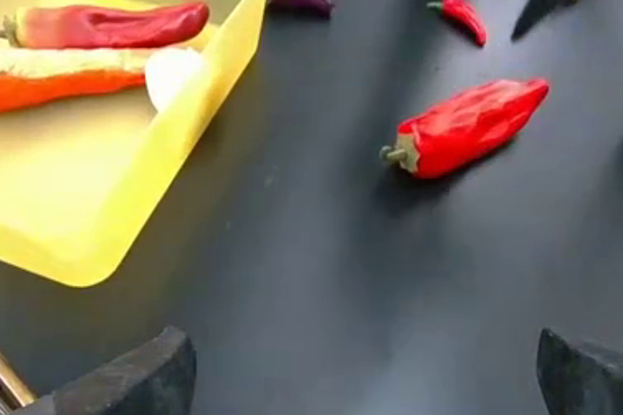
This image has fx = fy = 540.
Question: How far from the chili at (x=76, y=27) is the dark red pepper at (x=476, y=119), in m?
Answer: 0.269m.

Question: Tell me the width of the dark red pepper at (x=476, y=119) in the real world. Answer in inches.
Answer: 1.7in.

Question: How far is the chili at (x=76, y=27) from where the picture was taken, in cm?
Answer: 34.9cm.

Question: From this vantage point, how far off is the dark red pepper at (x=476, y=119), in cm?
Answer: 34.8cm.

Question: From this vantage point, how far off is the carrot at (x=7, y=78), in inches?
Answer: 12.6in.

